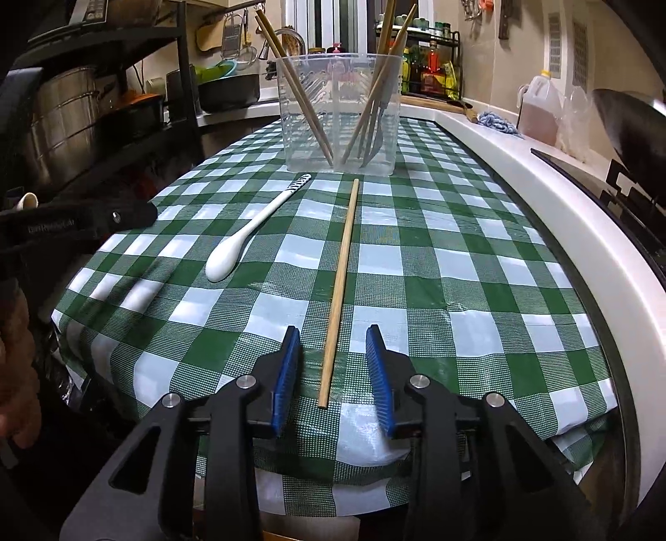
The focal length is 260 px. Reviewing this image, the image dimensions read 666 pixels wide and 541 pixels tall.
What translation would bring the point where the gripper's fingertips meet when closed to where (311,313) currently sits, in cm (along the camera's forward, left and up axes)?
(1.5, 1.4, 1.3)

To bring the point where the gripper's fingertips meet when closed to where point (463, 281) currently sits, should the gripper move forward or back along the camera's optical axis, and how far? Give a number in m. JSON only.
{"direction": "forward", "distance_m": 0.031}

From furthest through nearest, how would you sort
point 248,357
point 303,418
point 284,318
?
point 284,318 → point 248,357 → point 303,418

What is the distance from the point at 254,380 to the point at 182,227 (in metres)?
0.205

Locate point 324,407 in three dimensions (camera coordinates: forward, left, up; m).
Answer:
(0.103, 0.004, -0.060)

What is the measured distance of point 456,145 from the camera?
455 mm

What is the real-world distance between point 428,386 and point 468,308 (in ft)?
0.290

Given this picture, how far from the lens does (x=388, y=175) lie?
0.974ft

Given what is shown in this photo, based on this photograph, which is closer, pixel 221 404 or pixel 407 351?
pixel 221 404

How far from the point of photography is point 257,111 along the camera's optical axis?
0.687 m

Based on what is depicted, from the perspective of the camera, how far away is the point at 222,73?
0.862m

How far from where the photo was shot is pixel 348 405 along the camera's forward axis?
0.104 metres

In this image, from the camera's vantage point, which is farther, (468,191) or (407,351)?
(468,191)

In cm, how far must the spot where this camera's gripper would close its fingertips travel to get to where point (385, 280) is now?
5.8

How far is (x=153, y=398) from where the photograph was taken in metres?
0.099

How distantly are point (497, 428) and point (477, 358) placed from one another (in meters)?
0.071

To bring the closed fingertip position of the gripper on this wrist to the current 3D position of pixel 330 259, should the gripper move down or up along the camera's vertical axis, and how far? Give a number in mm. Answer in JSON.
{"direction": "up", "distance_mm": 46}

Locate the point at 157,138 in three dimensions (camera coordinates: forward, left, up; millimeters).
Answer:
(578, 551, 420)

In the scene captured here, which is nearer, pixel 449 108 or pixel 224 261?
pixel 224 261

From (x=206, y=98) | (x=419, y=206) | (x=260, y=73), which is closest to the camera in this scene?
(x=419, y=206)

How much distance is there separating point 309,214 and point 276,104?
2.257ft

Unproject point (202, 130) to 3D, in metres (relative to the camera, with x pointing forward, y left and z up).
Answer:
(0.744, 0.481, 0.522)

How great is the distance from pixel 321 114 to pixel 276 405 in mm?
299

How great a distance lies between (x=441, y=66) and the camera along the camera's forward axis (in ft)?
2.560

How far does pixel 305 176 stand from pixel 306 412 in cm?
25.7

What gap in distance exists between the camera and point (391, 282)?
0.163m

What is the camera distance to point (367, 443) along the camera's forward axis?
0.090m
